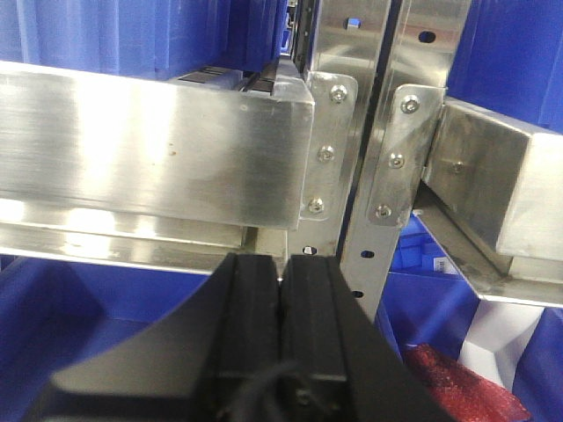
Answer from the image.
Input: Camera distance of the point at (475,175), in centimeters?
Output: The depth is 28.7 centimeters.
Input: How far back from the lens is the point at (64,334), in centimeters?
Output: Maybe 84.7 centimeters.
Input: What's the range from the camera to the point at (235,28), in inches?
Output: Maybe 26.8 inches.
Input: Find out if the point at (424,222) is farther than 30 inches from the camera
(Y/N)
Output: N
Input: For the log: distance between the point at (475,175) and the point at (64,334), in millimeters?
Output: Approximately 829 millimeters.
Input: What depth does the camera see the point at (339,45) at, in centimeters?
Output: 32.0 centimeters, roughly.
